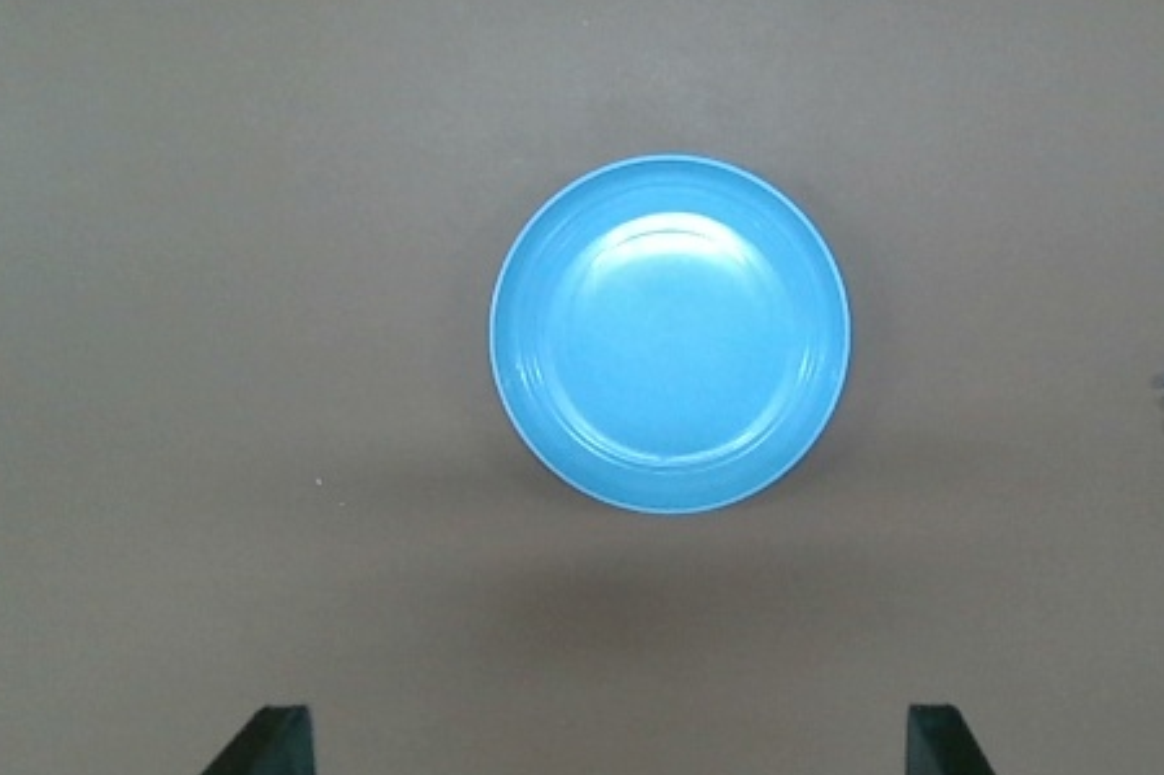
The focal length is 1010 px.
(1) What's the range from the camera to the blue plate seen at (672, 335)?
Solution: 56.7 cm.
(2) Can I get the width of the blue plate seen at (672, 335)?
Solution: 19.7 cm.
